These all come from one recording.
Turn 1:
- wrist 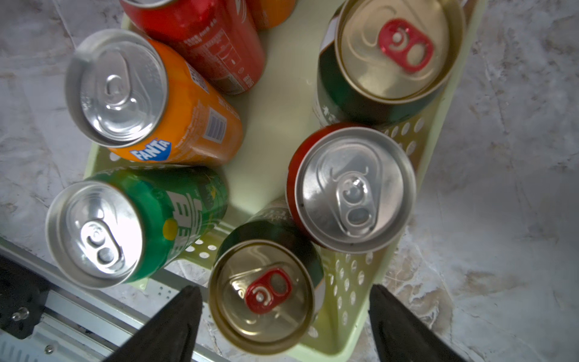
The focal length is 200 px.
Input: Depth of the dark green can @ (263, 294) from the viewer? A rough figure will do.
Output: 100 mm
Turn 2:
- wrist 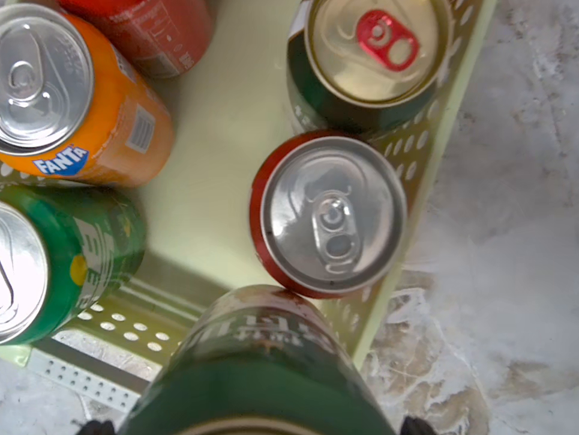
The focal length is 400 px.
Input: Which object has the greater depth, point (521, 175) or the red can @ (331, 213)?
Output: Point (521, 175)
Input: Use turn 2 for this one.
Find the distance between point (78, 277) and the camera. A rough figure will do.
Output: 164 mm
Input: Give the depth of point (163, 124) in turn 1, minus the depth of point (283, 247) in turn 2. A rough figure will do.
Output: -51 mm
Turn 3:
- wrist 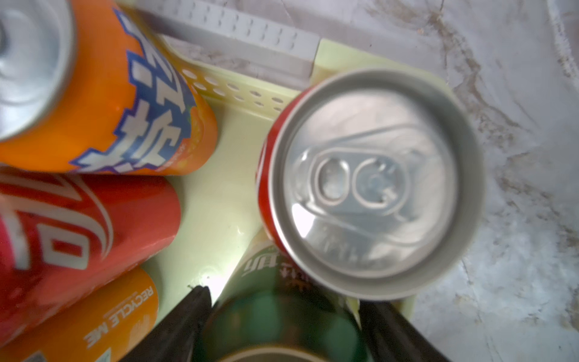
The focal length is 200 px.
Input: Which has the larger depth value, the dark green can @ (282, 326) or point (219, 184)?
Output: Point (219, 184)
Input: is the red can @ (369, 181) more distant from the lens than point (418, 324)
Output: No
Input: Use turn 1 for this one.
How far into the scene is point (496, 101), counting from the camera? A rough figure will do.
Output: 192 mm
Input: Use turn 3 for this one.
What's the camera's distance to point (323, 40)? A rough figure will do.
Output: 85 mm
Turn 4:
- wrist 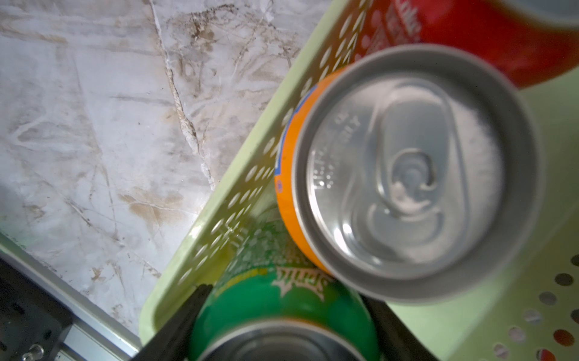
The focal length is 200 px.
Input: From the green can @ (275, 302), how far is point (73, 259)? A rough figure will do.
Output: 236 mm
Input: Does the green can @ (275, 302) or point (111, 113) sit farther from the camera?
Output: Point (111, 113)
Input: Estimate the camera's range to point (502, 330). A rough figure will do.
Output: 144 mm
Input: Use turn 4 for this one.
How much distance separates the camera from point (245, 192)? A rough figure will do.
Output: 109 mm
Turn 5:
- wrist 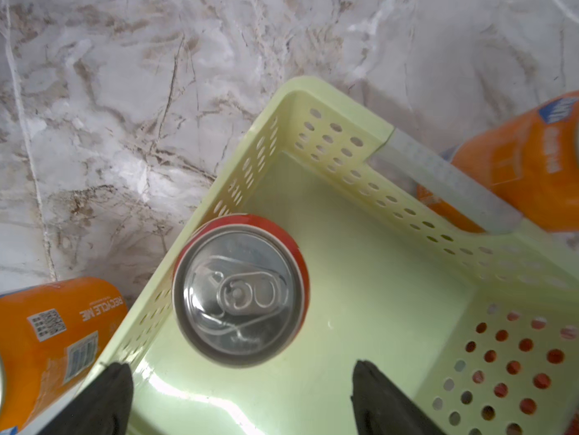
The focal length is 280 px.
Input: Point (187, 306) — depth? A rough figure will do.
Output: 111 mm
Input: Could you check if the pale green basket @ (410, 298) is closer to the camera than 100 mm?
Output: No
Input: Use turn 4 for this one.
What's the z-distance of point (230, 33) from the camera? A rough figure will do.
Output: 163 mm
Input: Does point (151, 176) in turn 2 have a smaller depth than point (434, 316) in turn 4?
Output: No
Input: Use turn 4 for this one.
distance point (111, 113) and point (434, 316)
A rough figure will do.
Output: 309 mm
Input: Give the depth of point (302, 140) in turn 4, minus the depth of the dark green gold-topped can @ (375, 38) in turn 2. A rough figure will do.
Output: -104 mm
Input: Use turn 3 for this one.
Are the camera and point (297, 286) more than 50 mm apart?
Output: Yes
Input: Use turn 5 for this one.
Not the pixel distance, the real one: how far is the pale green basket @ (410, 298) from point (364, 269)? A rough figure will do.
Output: 42 mm
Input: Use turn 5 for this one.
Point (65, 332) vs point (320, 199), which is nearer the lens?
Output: Point (65, 332)
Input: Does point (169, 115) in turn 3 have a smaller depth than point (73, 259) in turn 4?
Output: Yes
